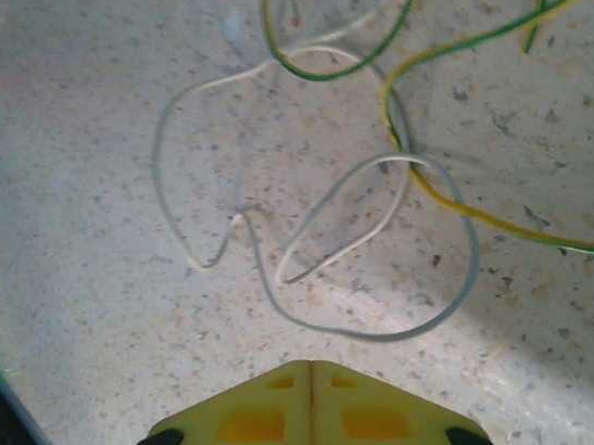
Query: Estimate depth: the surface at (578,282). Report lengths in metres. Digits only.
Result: 0.092
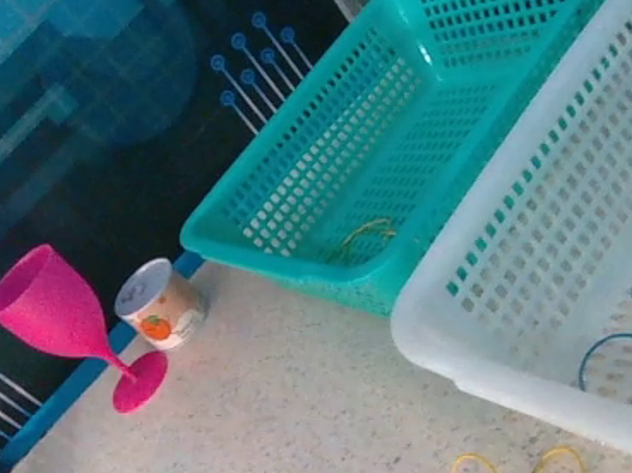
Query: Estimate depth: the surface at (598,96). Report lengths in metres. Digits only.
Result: 0.427
